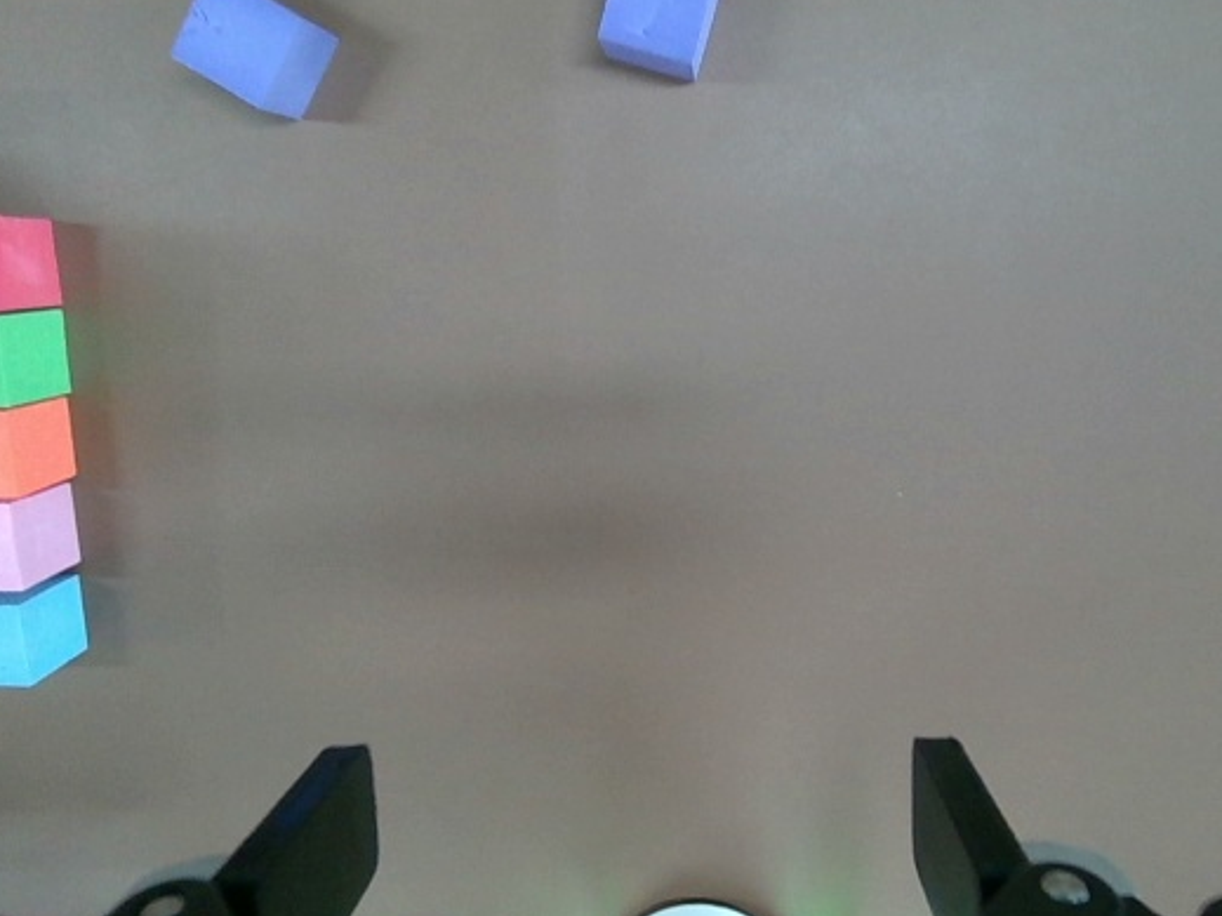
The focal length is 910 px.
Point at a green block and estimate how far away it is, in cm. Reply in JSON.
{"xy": [5, 361], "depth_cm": 58.6}
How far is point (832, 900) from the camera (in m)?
0.720
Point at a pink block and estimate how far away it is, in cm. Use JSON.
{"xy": [5, 549], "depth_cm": 60.7}
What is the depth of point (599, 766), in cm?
70.0
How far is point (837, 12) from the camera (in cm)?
58.7
